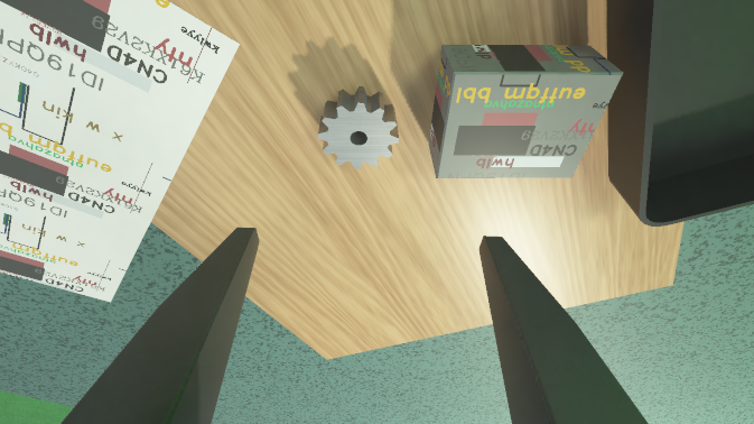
Input: In the approach direction, what's the distance between the fingertips and the tray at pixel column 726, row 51 in centimeters? Digits only.
Output: 11.2
Input: from the fingertips, is the gear under 20 centimetres away
Output: Yes.
Input: Does the end effector have to travel left to line up with the box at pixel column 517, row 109?
Output: No.
